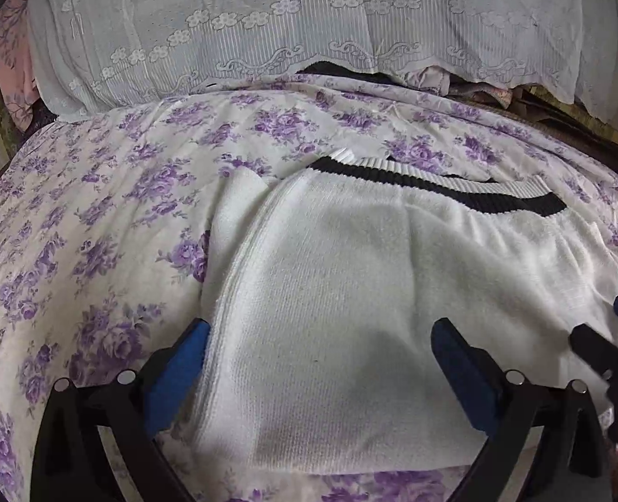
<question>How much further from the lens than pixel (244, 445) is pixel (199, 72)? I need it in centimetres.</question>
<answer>34.1 centimetres.</answer>
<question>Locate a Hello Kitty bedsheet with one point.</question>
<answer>Not visible.</answer>
